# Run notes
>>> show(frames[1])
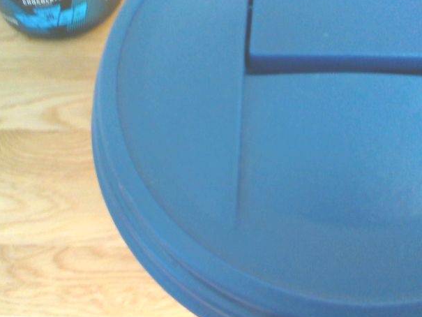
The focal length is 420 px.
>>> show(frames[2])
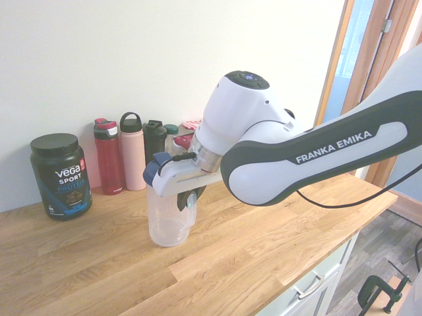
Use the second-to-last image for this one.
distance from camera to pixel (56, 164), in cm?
Approximately 35.1 cm
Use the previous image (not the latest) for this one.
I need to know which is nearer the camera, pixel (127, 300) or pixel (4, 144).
Pixel (127, 300)
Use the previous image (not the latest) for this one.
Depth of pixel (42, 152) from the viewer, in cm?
Approximately 35.7 cm
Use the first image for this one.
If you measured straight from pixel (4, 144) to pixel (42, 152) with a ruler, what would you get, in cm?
Approximately 3.5 cm
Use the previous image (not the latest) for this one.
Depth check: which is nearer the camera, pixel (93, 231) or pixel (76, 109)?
Pixel (93, 231)
